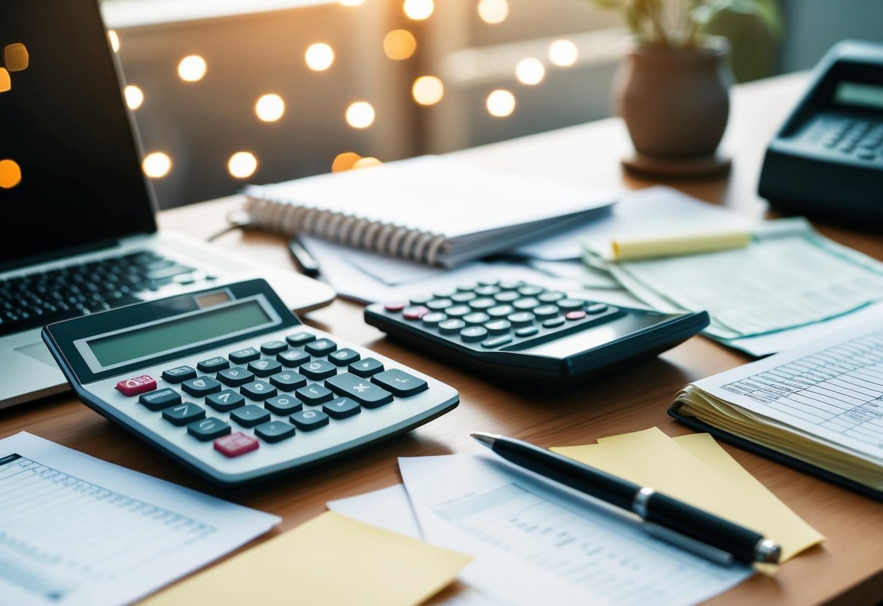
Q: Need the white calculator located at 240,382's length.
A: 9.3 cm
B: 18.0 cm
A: B
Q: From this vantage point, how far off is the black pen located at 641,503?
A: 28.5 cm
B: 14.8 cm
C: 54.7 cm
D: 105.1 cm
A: C
